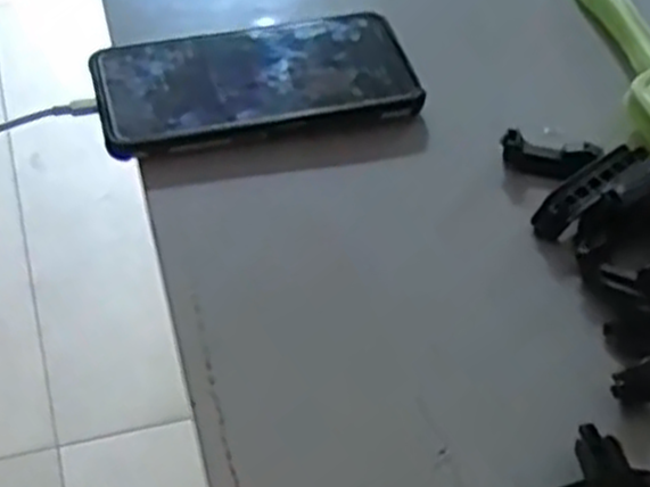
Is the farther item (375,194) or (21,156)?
(21,156)

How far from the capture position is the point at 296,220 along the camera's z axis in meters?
0.451

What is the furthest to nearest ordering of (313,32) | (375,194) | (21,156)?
(21,156) > (313,32) > (375,194)

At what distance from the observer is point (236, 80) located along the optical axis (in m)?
0.492

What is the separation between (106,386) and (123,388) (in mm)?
21

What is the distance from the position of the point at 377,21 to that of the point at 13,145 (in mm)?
829

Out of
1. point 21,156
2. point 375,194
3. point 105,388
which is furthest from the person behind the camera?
point 21,156

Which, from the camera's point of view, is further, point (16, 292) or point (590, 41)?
point (16, 292)

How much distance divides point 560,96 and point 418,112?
0.086 m

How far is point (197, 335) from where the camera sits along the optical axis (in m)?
0.396

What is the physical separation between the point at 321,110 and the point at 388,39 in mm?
69

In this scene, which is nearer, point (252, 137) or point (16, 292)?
point (252, 137)

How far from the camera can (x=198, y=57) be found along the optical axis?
49.7cm

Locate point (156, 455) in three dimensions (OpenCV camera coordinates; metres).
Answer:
(-0.184, 0.231, 0.969)

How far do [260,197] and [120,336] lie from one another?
27.34 inches

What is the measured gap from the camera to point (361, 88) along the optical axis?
1.618 ft

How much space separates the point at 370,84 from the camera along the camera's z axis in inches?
19.59

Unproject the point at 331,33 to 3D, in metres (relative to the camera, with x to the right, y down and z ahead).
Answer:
(0.003, -0.118, 0.523)

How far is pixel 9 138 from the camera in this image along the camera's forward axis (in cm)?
123.0

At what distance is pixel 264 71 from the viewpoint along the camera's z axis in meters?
0.496

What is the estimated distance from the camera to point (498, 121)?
0.501m

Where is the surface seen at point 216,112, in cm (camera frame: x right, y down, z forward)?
(-5.6, -6.8, 47.5)

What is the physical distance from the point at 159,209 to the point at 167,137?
0.042 metres
